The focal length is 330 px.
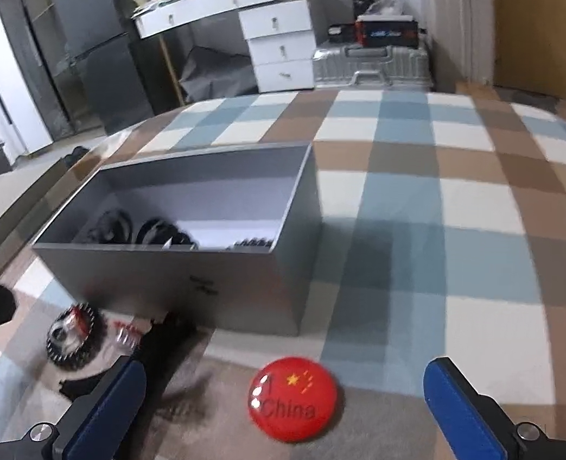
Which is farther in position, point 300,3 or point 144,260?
point 300,3

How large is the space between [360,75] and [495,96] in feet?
1.857

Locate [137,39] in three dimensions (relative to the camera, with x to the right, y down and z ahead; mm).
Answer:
(-848, -1140, 1609)

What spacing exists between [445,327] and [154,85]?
210.4cm

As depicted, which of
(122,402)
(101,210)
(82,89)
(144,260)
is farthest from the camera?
(82,89)

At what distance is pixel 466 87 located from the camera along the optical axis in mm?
1179

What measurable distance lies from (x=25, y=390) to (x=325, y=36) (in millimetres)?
1801

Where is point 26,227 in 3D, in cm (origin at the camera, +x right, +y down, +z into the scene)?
(-32.9, -1.3, 33.8)

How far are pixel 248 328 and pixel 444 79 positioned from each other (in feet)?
4.975

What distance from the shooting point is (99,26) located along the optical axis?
149.7 centimetres

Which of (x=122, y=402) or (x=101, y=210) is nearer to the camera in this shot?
(x=122, y=402)

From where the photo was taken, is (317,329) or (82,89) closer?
(317,329)

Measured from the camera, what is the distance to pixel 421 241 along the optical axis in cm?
21.2

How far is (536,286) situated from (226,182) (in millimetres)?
222

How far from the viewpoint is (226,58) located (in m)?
1.932

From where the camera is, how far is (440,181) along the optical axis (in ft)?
0.854

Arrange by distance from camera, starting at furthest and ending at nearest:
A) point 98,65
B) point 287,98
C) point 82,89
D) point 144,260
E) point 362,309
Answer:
point 82,89 → point 98,65 → point 287,98 → point 362,309 → point 144,260

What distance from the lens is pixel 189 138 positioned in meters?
0.434

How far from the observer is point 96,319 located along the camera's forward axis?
7.96 inches

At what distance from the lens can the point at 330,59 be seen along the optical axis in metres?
1.229

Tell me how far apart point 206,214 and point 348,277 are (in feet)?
0.411

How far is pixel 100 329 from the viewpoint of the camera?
0.201 meters

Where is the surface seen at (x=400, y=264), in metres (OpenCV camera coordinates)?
(0.074, 0.021, 0.200)
